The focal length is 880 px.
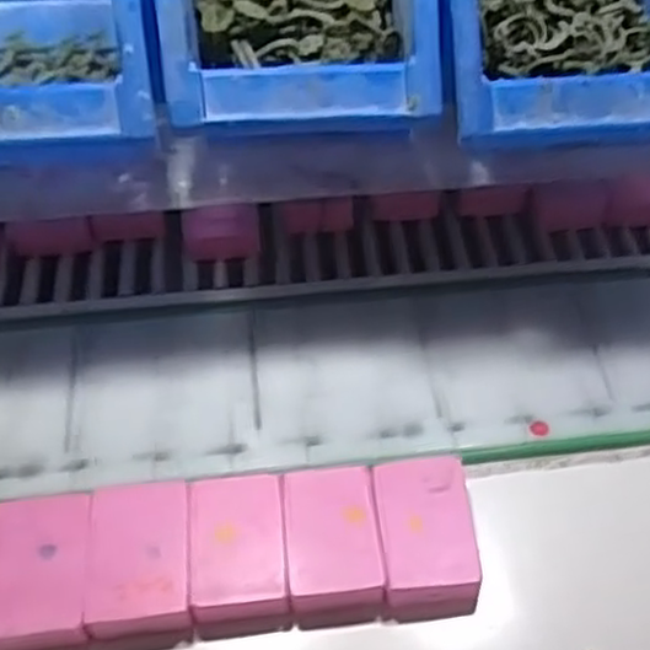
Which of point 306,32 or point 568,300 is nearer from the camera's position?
point 306,32

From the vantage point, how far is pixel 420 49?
41.5cm

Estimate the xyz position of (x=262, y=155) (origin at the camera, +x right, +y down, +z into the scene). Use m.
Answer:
(-0.029, -0.081, 0.450)

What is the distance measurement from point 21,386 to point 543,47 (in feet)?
1.05

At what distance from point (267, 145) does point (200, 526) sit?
0.19 metres

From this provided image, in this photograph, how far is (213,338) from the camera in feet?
1.65

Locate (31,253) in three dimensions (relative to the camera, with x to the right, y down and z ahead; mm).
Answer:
(-175, -40, 566)

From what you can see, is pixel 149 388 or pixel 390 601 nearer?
pixel 390 601

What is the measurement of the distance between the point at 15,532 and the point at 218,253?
214 millimetres

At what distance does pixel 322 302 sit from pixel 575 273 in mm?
155

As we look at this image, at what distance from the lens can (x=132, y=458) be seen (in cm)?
44.9

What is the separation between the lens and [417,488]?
41.8cm

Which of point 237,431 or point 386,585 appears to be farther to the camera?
point 237,431

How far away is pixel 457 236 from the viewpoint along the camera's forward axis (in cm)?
56.8

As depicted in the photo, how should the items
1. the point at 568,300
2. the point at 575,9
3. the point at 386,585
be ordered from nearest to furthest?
the point at 386,585 → the point at 575,9 → the point at 568,300

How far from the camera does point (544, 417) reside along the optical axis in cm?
46.2

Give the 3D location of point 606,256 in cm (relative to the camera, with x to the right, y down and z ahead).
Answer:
(17.8, -4.3, 55.0)

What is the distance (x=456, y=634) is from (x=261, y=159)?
0.25 metres

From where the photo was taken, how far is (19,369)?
19.66 inches

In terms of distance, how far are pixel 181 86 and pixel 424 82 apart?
0.11 m

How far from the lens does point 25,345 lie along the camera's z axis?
514 mm

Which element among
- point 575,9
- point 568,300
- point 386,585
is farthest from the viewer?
point 568,300

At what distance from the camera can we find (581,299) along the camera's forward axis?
0.51 metres
